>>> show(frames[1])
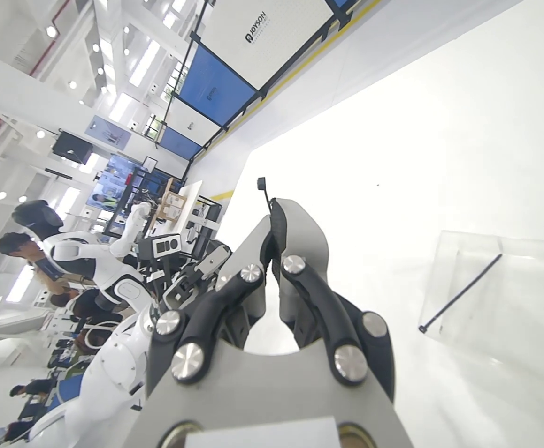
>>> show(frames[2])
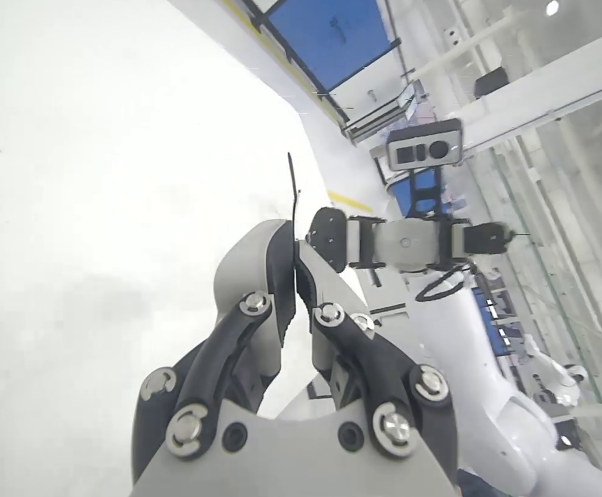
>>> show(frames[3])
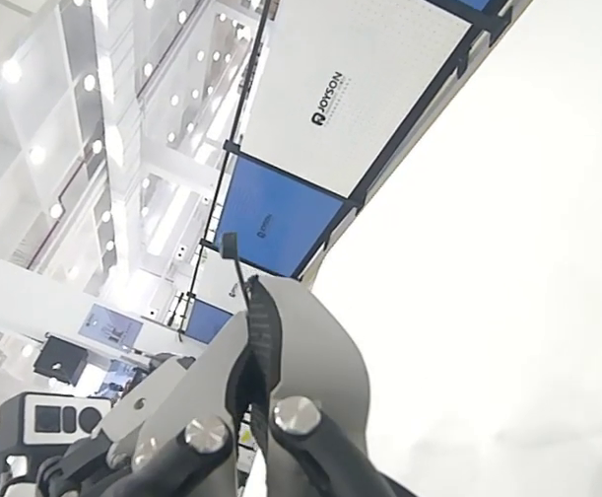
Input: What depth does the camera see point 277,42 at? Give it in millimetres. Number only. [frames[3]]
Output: 2637
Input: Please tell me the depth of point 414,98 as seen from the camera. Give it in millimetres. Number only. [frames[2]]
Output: 3610
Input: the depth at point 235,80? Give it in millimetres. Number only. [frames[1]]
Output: 2767
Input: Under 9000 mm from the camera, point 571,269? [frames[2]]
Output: Yep
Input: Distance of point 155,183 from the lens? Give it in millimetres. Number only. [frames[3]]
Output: 6355
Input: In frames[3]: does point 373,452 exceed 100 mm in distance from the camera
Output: Yep
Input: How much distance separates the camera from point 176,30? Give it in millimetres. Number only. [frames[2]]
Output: 376
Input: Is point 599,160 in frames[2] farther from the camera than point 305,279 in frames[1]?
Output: Yep
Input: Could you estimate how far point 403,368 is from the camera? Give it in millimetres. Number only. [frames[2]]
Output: 77
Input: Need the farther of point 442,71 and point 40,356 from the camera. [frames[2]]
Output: point 442,71
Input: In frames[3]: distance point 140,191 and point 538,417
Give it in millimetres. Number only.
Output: 6595
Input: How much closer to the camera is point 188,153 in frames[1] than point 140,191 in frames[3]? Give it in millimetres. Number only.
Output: 1717
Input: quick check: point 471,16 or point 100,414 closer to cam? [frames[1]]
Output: point 100,414
